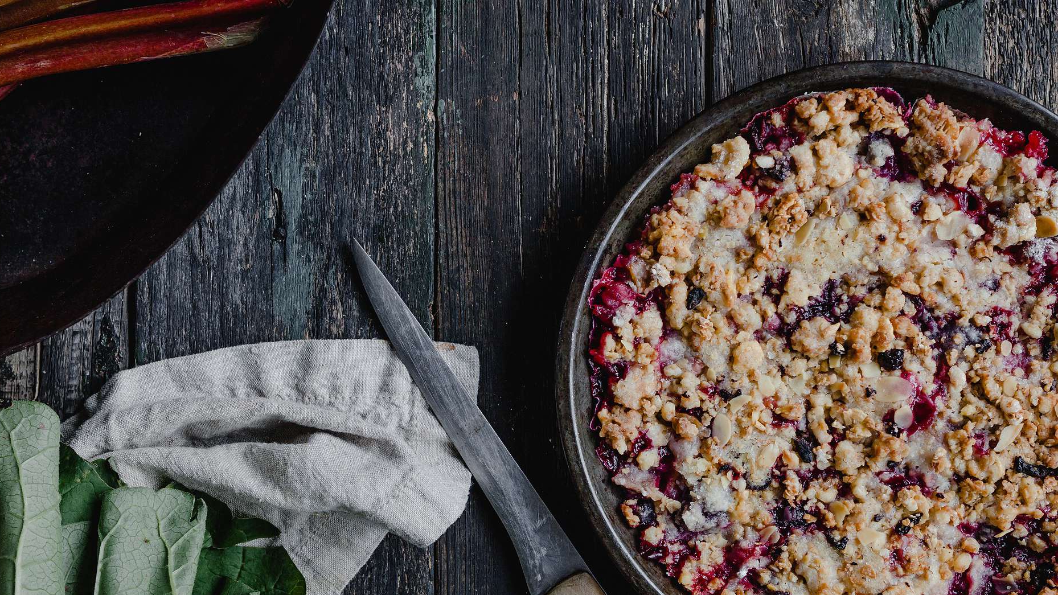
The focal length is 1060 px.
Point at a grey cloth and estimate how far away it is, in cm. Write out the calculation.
Pixel: (292, 444)
Edge pixels: (86, 406), (470, 480)
Size in the image = sqrt((470 - 86)^2 + (480 - 406)^2) = 391 px
Actual size ≈ 17.7 cm
Distance from the camera = focal length * actual size / size in the image = 1060 * 17.7 / 391 = 48.0 cm
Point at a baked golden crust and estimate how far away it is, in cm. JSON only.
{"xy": [873, 376], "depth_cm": 44.9}
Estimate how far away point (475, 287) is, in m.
0.489
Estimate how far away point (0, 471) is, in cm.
41.2
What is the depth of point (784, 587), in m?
0.451
